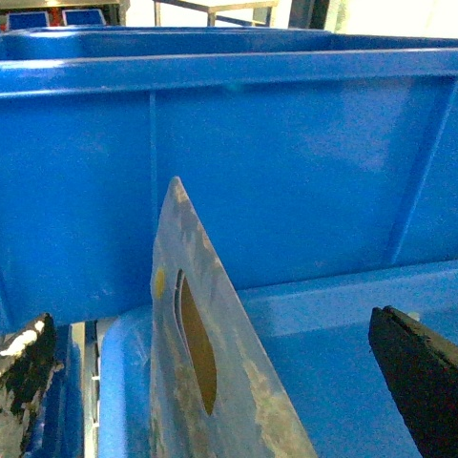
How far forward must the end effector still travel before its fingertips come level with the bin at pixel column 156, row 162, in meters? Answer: Roughly 0.132 m ahead of the tips.
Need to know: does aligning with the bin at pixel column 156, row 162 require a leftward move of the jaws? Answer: yes
